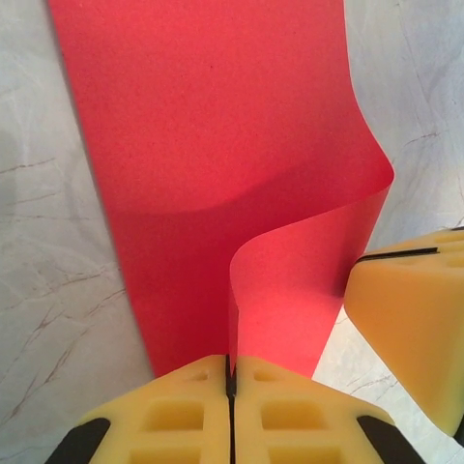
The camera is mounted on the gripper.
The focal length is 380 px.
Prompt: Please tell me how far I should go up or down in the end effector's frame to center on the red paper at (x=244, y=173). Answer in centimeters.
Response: 4 up

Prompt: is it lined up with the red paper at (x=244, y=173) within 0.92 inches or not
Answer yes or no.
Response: no

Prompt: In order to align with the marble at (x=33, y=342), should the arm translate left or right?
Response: left

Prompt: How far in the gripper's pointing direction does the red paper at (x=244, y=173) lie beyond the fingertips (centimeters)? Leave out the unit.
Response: 3

